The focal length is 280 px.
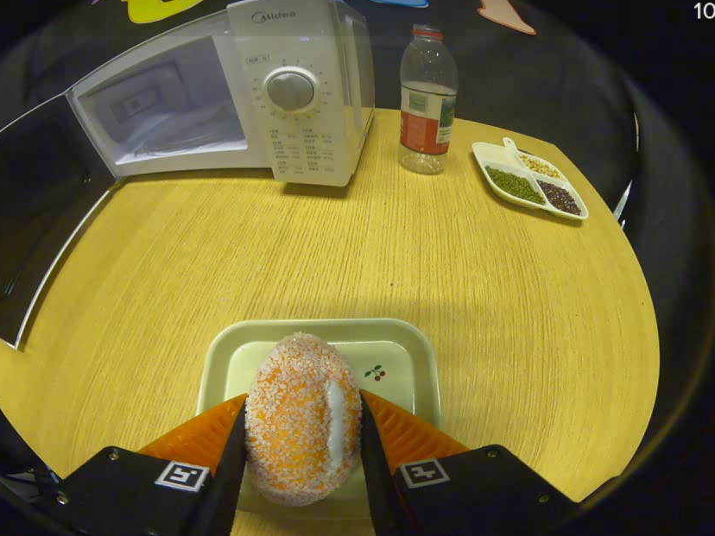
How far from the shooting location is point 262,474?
0.259ft

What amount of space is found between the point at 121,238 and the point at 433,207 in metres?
0.366

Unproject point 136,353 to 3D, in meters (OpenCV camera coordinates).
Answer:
(-0.178, 0.080, 0.162)

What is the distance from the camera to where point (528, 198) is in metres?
0.275

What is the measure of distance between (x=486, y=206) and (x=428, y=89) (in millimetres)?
153

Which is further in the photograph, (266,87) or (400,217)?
(400,217)

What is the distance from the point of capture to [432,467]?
63 mm

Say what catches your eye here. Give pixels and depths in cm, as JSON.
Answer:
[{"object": "pale green tray", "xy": [395, 355], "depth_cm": 17.8}, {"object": "food", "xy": [301, 416], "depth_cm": 9.6}, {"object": "microwave", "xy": [300, 88], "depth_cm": 16.8}, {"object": "plastic bottle", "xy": [427, 97], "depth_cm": 22.3}]

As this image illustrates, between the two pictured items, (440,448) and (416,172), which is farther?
(416,172)

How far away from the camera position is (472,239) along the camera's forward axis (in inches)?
9.72

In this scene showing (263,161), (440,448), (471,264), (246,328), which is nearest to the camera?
(440,448)

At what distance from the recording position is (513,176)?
29.9 cm

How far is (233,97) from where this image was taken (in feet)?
0.679

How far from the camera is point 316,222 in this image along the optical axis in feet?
0.841

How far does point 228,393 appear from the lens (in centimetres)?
15.2

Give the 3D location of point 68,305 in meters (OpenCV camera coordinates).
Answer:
(-0.326, 0.043, 0.180)

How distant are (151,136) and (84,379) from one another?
391 millimetres

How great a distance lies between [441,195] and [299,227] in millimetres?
160
